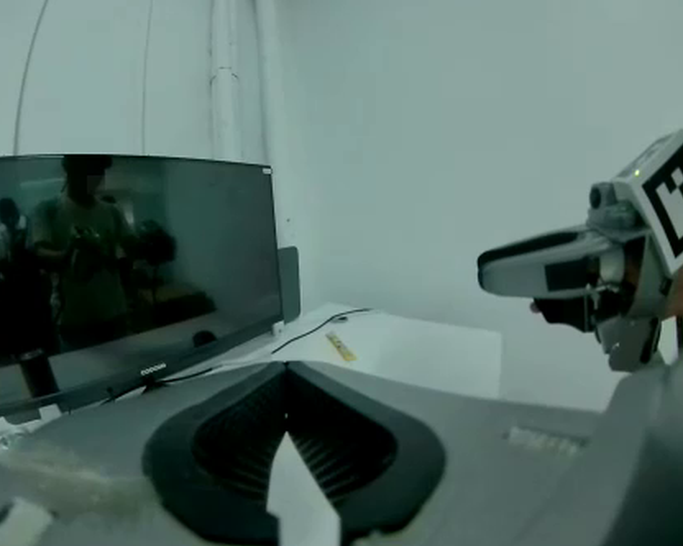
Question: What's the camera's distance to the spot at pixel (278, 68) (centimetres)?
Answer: Somewhere near 66.0 centimetres.

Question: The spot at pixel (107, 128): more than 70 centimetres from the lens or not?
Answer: no

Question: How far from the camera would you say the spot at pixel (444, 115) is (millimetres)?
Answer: 665 millimetres from the camera.

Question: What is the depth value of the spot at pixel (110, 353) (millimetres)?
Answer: The depth is 271 millimetres.

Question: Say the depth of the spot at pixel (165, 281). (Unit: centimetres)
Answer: 33.6 centimetres or so.

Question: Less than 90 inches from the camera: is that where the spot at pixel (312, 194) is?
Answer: yes

